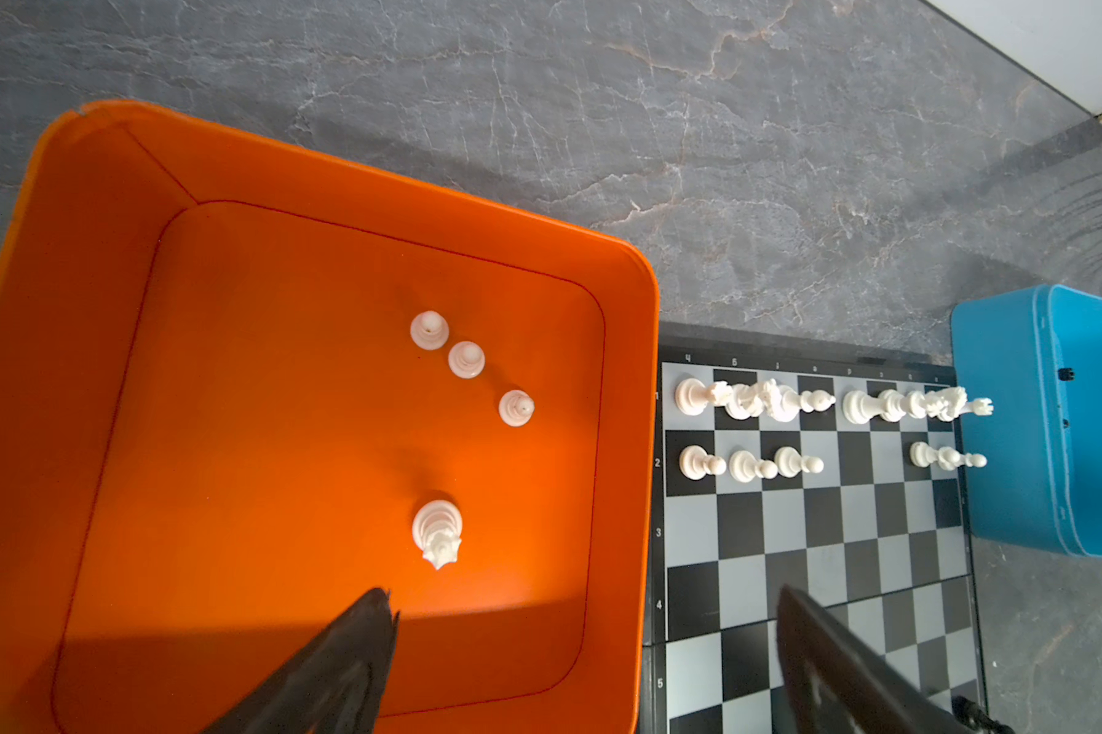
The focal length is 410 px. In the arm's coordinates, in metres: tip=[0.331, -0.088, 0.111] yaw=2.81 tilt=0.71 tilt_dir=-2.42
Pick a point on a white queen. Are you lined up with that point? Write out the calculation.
White queen: at (437, 530)
Where the gripper would land if lowered straight down: (495, 523)
Gap right in the picture ≈ -0.027 m
Gap up in the picture ≈ 0.007 m
Picture right, in the arm's axes = (cos(yaw), sin(yaw)) = (cos(2.81), sin(2.81)) = (-0.946, 0.326)
Picture up, in the arm's axes = (-sin(yaw), cos(yaw)) = (-0.326, -0.946)
Move = gap right × picture right + gap up × picture up = -0.027 × (-0.946, 0.326) + 0.007 × (-0.326, -0.946) = (0.023, -0.015) m
Goal = tip + move = (0.331, -0.088) + (0.023, -0.015) = (0.354, -0.103) m
Distance to move = √(0.023² + (-0.015)²) = 0.027 m
Lined up (within 0.02 m)? 0.027 ≥ 0.02, so no
